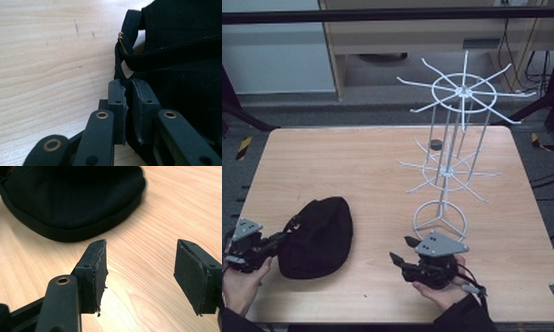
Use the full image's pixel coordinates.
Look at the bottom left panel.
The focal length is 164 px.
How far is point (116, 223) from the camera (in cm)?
26.6
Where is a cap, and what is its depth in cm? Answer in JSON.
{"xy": [69, 188], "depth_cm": 25.7}
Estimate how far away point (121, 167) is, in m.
0.267
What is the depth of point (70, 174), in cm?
25.6
